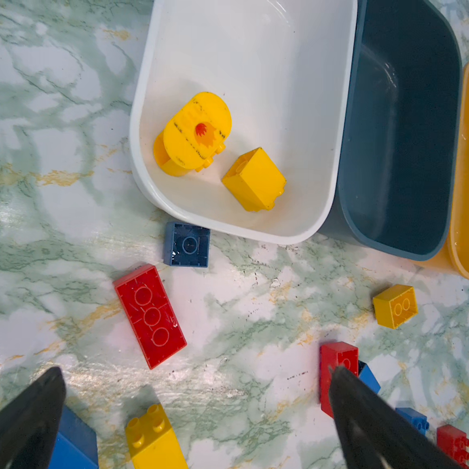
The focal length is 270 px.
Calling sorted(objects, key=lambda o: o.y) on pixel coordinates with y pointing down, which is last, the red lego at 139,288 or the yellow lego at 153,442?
The yellow lego
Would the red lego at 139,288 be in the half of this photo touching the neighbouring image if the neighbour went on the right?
No
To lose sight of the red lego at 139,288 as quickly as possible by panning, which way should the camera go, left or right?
Right
